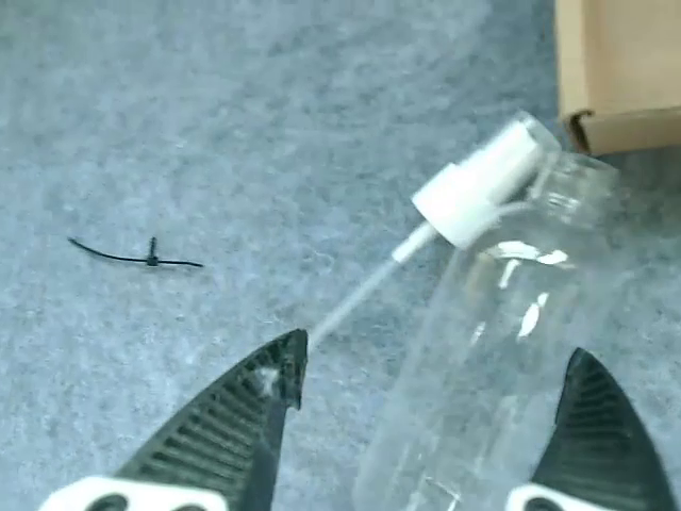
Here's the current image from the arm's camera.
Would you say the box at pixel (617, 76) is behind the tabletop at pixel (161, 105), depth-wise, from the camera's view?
No.

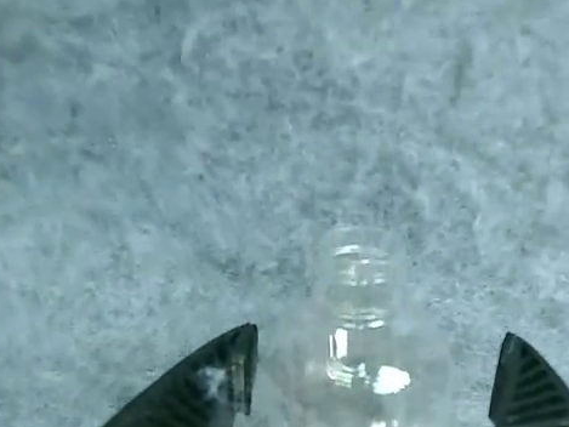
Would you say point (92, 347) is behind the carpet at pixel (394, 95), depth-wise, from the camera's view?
Yes.

